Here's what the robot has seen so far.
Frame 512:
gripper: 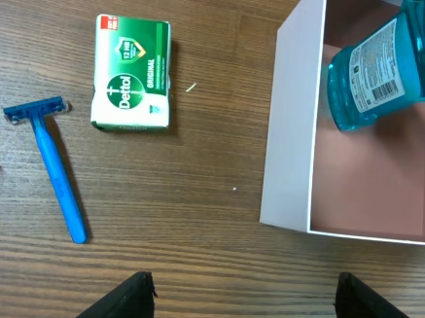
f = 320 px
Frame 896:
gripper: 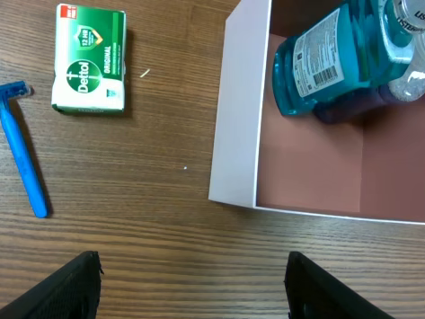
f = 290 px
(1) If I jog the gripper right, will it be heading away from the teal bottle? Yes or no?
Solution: No.
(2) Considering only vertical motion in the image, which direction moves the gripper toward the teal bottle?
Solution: Up.
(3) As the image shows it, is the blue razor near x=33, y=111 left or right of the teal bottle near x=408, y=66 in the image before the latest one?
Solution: Left.
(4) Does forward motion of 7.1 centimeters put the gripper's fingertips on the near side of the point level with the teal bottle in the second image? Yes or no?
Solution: Yes.
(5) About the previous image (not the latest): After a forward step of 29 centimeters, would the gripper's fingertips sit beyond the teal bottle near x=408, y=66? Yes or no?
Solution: Yes.
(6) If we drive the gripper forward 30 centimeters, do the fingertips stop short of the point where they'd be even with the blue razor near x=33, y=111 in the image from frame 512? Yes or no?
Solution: No.
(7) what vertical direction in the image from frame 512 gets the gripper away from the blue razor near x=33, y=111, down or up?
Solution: Down.
